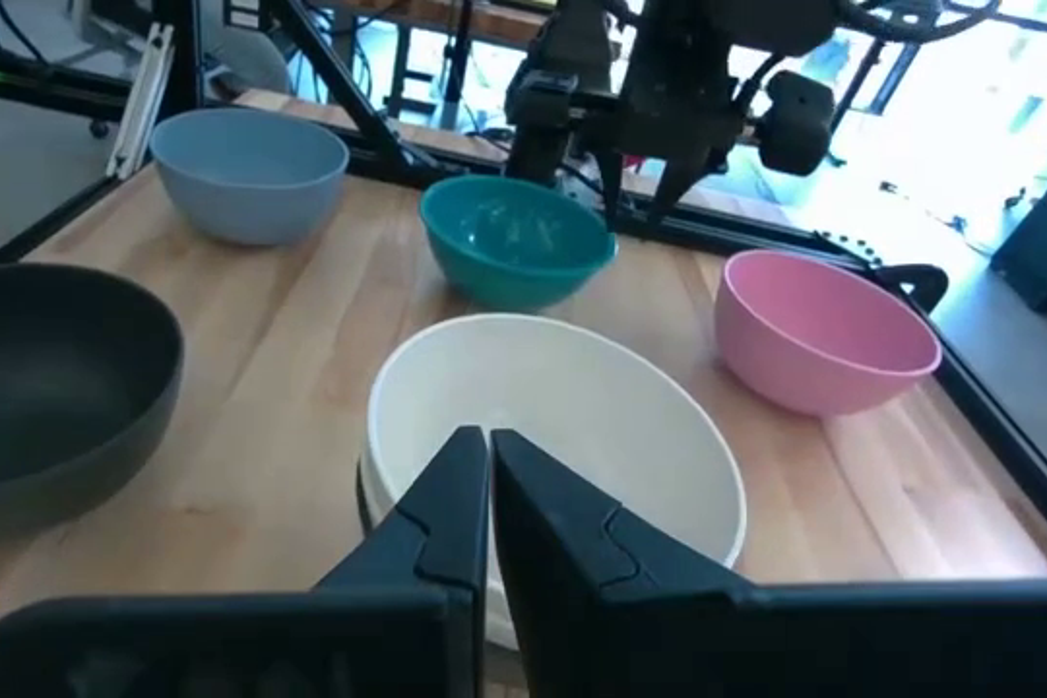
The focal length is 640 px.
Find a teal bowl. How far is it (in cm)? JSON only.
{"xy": [518, 241], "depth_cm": 53.7}
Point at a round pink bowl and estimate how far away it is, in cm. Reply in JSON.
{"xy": [817, 318], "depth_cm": 50.8}
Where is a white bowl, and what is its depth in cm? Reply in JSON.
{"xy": [518, 371], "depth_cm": 30.2}
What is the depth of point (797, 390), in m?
0.43
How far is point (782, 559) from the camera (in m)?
0.35
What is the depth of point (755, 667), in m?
0.04
